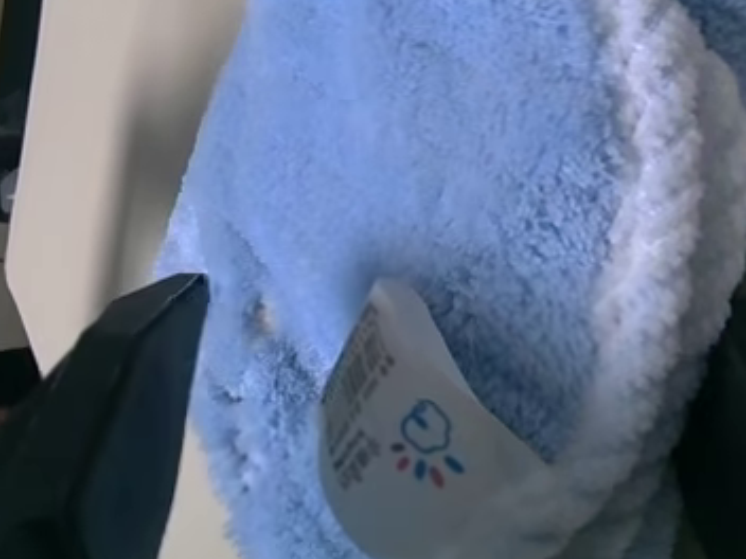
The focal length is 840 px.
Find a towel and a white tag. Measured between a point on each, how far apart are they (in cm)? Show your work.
Towel: at (524, 85), depth ≈ 11.1 cm
White tag: at (416, 452), depth ≈ 10.4 cm
Offset across the image ≈ 4.9 cm
Depth offset = 11.1 − 10.4 = 0.7 cm
Straight-line distance = √(offset across the image² + depth offset²) = √(4.9² + 0.7²) = 4.9 cm
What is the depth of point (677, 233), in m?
0.093
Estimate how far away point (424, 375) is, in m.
0.102
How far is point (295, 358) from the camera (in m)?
0.145
